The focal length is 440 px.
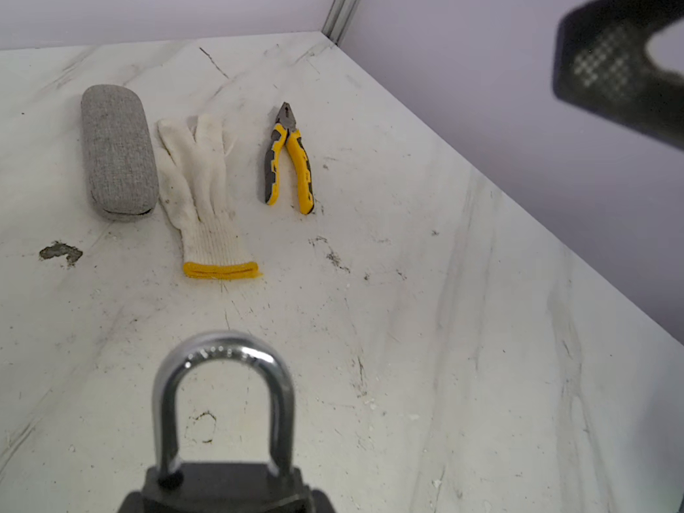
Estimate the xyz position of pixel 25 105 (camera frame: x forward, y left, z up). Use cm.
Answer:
(38.0, 31.3, 14.3)

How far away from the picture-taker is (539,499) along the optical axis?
0.387 metres

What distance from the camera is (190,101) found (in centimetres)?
50.3

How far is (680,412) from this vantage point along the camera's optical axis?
549mm

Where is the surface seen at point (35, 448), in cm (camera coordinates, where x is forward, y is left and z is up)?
(22.4, 18.0, -10.7)

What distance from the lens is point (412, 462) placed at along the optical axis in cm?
35.0

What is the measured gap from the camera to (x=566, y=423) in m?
0.457

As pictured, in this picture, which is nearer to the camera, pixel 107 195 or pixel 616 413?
pixel 107 195

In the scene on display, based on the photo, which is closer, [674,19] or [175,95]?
[674,19]

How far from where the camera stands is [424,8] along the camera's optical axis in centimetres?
75.4

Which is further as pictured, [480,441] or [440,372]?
[440,372]

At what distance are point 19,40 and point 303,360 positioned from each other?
0.466 meters

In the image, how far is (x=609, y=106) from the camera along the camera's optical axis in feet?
0.340

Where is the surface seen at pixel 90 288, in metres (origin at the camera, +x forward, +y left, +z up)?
(0.302, 0.191, -0.022)

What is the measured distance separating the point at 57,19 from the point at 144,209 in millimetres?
303

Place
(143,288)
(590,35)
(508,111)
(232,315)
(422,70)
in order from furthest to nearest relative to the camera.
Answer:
(422,70) > (508,111) > (232,315) > (143,288) > (590,35)

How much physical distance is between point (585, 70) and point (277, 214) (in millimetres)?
368

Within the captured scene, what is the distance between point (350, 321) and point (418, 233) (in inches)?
6.82

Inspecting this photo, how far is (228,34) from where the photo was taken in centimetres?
67.3

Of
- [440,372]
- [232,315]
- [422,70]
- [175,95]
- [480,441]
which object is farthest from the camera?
[422,70]

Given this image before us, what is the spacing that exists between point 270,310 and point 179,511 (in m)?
0.298

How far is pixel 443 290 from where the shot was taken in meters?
0.499

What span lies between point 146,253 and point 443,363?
27.9cm
